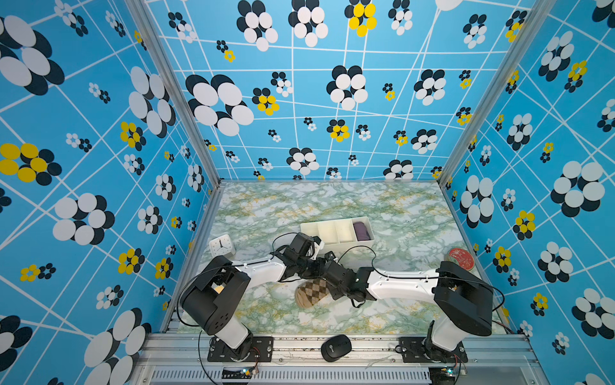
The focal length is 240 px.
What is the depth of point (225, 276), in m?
0.509
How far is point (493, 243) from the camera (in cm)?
91.8
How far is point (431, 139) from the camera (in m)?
1.075
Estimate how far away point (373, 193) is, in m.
1.172
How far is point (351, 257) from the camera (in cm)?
94.8
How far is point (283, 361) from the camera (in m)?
0.739
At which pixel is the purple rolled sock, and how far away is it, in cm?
(361, 231), 97.0 cm
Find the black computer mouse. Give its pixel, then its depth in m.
(332, 348), 0.727 m
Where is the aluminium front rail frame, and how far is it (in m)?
(182, 359), 0.742 m
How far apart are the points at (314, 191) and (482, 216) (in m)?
0.737
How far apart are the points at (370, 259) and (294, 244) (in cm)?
37.7
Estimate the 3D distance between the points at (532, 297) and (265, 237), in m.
0.959
